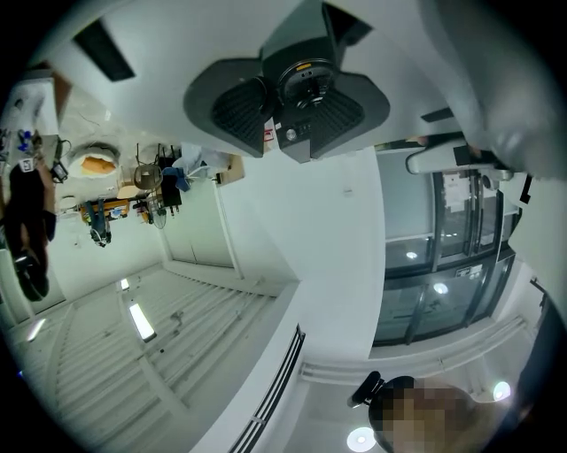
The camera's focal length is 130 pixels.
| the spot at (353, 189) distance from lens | 1.3 meters |
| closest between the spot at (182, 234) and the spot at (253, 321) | The spot at (253, 321) |
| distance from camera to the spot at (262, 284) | 2.0 meters |
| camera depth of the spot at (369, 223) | 1.3 meters |
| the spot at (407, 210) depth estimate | 1.4 meters |
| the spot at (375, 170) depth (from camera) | 1.2 meters |
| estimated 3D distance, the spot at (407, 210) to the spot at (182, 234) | 4.8 meters |
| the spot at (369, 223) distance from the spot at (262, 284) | 1.8 meters |
